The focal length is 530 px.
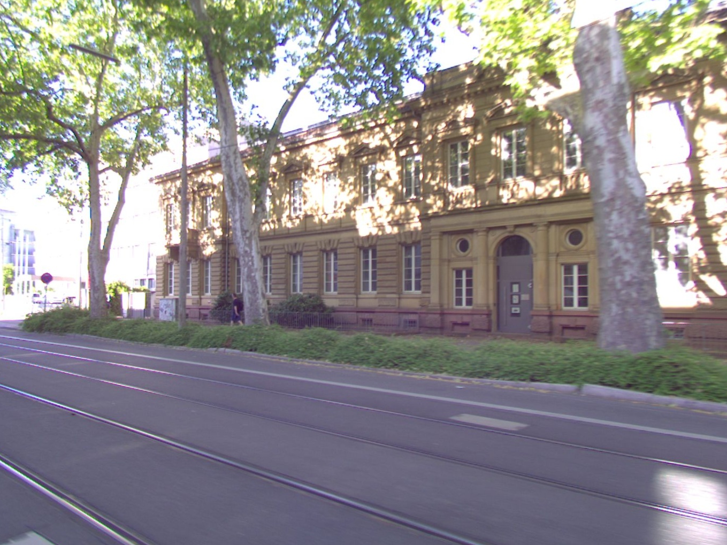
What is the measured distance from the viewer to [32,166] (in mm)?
25702

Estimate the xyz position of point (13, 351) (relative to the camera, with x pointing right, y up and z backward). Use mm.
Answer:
(-9876, -2169, -13963)

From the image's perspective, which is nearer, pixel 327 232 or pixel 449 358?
pixel 449 358

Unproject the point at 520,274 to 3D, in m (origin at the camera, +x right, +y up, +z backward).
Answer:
(6.16, -0.09, -22.10)

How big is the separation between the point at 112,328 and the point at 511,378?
52.5ft

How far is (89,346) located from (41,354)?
10.4ft

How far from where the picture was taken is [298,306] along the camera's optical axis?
25448 millimetres

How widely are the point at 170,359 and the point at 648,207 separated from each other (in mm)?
10738

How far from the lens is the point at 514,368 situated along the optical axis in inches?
407

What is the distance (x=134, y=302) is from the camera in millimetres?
39939

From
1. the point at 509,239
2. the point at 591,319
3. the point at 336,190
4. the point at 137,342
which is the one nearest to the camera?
the point at 137,342

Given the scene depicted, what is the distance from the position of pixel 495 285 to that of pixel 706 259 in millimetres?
6849

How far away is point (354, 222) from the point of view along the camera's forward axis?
27.4 metres

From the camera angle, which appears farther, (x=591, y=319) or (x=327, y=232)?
(x=327, y=232)

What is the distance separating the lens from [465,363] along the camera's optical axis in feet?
37.4

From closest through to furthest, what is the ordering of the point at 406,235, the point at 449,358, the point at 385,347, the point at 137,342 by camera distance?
the point at 449,358 < the point at 385,347 < the point at 137,342 < the point at 406,235

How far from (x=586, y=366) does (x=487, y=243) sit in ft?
42.8

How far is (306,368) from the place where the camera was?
1225 centimetres

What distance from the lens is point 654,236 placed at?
992 centimetres

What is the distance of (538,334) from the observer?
20880 mm

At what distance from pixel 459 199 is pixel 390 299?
18.5 feet

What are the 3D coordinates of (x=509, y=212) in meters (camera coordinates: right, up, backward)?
(5.62, 2.29, -21.84)
